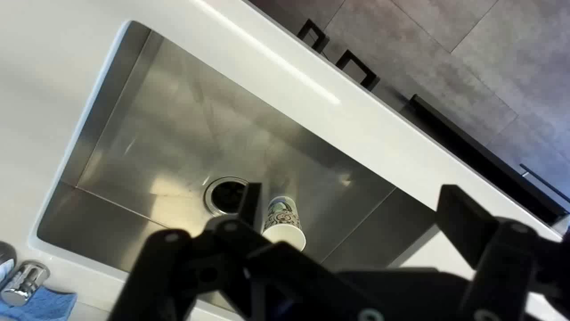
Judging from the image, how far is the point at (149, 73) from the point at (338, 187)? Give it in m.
~0.429 meters

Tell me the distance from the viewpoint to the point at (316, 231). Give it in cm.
~75.6 centimeters

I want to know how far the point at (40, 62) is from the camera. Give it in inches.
~15.7 inches

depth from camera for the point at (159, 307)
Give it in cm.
~7.9 centimeters

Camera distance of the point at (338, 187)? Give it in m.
~0.702 meters

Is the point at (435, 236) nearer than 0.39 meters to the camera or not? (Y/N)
N

